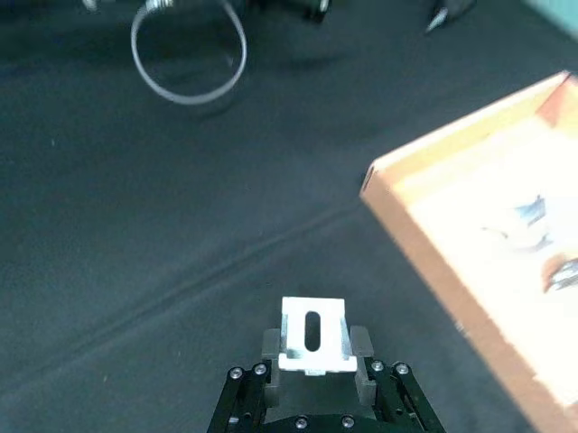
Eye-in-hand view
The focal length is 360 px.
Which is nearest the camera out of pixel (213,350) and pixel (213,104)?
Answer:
Pixel (213,350), it seems.
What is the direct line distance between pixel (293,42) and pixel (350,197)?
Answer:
approx 18cm
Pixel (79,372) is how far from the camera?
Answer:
About 21cm from the camera.
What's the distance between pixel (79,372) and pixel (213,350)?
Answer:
It comes to 8cm.
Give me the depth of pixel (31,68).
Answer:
The depth is 31cm.
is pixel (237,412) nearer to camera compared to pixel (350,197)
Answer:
Yes.
